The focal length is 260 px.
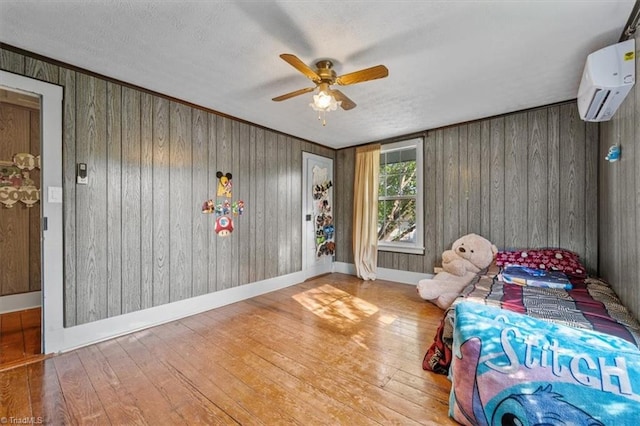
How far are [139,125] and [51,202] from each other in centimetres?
100

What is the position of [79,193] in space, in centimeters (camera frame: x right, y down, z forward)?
(-209, -17, 226)

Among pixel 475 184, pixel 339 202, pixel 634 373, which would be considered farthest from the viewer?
pixel 339 202

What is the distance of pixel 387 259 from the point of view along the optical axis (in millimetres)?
4441

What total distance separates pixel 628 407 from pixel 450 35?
2.17 m

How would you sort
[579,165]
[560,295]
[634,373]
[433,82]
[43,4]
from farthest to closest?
[579,165]
[433,82]
[560,295]
[43,4]
[634,373]

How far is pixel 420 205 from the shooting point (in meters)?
4.04

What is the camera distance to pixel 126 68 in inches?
88.5

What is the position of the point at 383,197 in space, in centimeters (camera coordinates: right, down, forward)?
(111, -27, 452)

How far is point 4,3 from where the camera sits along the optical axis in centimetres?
156

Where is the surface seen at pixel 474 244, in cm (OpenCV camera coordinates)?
(198, 40, 333)

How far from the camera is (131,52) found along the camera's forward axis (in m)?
2.03

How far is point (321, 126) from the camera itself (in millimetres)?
3756

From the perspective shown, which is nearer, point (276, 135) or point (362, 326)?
point (362, 326)

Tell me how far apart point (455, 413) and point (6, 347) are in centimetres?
346

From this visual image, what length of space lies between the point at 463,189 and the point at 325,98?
263 cm

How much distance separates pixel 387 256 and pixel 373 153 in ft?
5.87

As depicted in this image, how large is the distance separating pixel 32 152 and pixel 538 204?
6.19 metres

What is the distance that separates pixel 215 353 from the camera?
2.14 meters

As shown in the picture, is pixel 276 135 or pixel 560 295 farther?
pixel 276 135

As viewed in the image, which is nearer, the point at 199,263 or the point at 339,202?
the point at 199,263

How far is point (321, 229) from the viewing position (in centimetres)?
480

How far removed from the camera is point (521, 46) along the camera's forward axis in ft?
6.39
